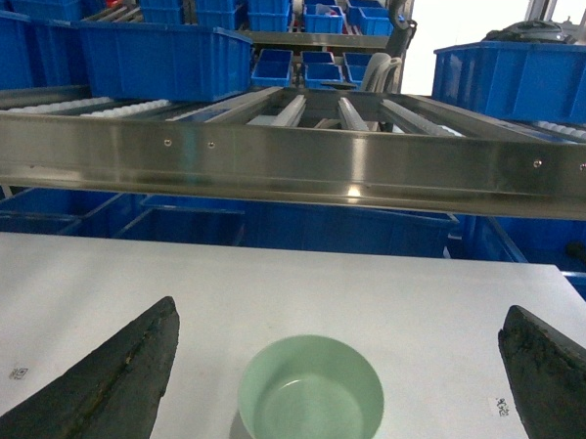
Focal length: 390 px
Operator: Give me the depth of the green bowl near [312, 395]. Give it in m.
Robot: 0.369 m
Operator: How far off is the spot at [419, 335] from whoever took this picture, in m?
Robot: 0.439 m
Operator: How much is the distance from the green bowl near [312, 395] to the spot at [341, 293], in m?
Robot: 0.158 m
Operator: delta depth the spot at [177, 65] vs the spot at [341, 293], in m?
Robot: 0.468 m
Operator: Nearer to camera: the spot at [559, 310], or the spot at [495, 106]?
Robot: the spot at [559, 310]
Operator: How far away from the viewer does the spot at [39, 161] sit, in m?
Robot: 0.549 m
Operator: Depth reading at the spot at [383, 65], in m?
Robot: 1.455 m
